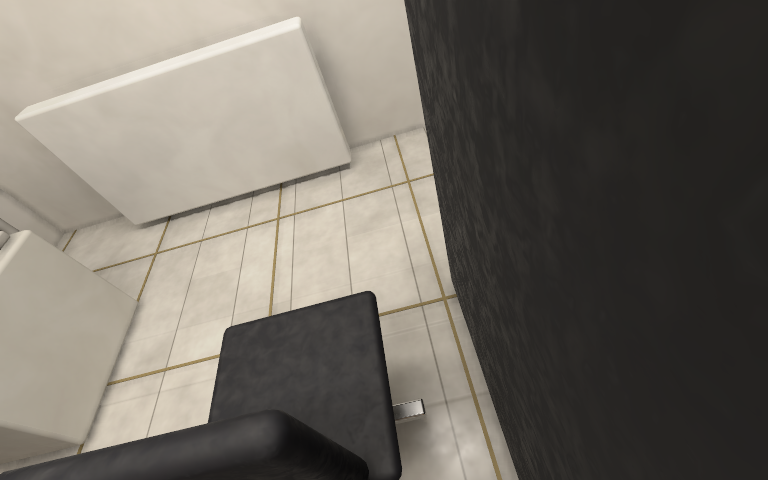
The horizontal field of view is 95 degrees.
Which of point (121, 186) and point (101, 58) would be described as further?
point (121, 186)

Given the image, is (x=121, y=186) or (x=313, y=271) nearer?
(x=313, y=271)

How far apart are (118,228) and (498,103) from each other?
9.415 feet

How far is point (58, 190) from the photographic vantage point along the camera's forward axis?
2.293 metres

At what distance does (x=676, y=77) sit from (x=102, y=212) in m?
3.140

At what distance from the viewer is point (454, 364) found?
1301 mm

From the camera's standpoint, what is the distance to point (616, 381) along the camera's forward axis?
24.4 cm

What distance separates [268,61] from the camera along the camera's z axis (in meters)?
1.685

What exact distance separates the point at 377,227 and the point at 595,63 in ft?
5.503

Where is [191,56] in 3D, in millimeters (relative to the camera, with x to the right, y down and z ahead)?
(-913, -871, 1662)

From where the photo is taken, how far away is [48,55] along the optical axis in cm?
174.3

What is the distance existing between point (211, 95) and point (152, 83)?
0.258 metres

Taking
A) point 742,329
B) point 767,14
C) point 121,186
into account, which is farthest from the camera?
point 121,186

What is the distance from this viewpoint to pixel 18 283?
136.0 centimetres

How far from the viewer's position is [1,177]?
7.127 ft

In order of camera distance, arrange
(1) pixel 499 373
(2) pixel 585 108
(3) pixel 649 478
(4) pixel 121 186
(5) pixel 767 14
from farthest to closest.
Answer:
(4) pixel 121 186 → (1) pixel 499 373 → (3) pixel 649 478 → (2) pixel 585 108 → (5) pixel 767 14

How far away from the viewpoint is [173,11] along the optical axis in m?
1.685

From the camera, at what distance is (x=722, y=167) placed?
122 mm

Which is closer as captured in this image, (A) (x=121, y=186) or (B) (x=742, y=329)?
(B) (x=742, y=329)

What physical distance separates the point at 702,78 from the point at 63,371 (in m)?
2.025

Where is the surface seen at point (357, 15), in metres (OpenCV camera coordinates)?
(-0.137, -1.158, 1.807)

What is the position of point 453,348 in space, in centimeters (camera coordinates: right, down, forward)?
(26.6, 41.5, 134.0)

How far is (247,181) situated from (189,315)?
855mm
